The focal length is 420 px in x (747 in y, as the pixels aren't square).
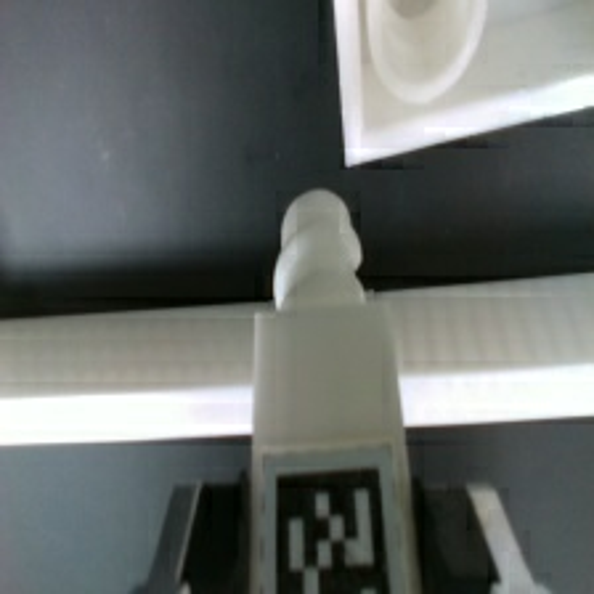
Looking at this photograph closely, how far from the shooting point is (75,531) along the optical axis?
0.305m

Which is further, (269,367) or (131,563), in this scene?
(131,563)

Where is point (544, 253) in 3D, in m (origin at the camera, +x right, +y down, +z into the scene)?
(0.111, -0.010, 0.192)

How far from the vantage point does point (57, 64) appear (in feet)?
0.533

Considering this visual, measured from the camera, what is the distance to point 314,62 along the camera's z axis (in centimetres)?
15.9

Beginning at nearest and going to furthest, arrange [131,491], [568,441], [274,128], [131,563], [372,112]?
[372,112] < [274,128] < [568,441] < [131,491] < [131,563]

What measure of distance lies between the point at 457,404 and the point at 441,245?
1.60 inches

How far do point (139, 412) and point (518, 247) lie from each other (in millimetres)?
178

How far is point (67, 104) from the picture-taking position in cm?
16.9

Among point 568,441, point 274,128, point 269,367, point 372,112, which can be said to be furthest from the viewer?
point 568,441

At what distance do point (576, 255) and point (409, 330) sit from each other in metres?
0.078

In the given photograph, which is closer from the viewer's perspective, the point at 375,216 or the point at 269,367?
the point at 269,367

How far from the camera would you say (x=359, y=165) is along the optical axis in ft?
0.579

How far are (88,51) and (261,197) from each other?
0.241 ft

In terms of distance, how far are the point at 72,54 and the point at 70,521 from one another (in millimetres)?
213

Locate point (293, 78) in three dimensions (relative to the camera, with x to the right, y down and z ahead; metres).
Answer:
(-0.003, -0.047, 0.162)

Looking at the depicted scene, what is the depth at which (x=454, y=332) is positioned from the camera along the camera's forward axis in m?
0.187

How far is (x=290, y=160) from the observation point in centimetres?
17.6

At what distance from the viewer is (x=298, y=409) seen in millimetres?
78

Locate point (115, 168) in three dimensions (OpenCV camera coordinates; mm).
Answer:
(-80, -30, 181)

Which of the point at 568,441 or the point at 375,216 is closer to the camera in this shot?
the point at 375,216

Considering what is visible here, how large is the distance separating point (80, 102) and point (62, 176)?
0.026 m

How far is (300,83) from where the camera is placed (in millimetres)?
163
